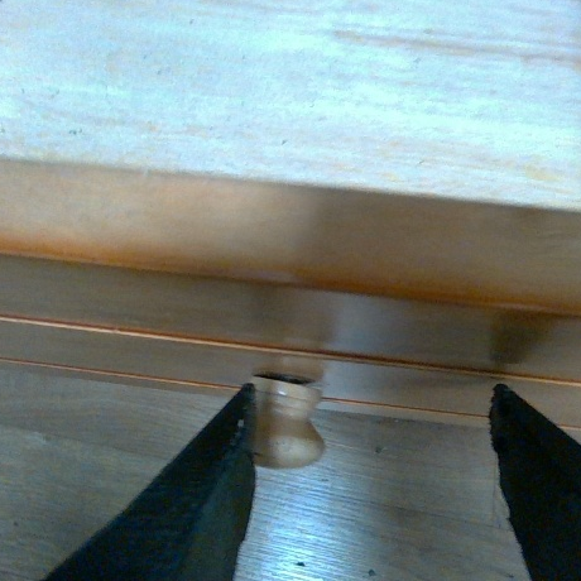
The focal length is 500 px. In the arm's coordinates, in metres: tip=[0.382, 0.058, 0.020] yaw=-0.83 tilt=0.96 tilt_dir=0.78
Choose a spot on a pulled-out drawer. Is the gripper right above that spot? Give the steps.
Pulled-out drawer: at (286, 423)
Where the gripper would land: (352, 486)
Offset right in the picture: about -0.015 m
Offset up in the picture: about -0.006 m (measured parallel to the ground, though from here the point appears above the landing spot)
Picture right, in the arm's axes = (cos(yaw), sin(yaw)) = (cos(-0.83), sin(-0.83)) = (0.675, -0.738)
Picture up, in the arm's axes = (-sin(yaw), cos(yaw)) = (0.738, 0.675)
Move = offset right * picture right + offset up * picture up = -0.015 * (0.675, -0.738) + (-0.006) * (0.738, 0.675) = (-0.015, 0.007) m
Target = tip + move = (0.382, 0.058) + (-0.015, 0.007) = (0.367, 0.065) m
Distance to move = sqrt((-0.015)^2 + 0.007^2) = 0.017 m
Lined up (within 0.02 m)? 0.017 < 0.02, so yes
